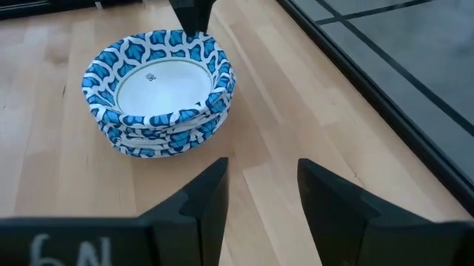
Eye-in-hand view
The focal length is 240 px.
1. Not the length, the width: how wide is the bowl?
17.4cm
2. Give me the depth of the bowl.
34.9cm
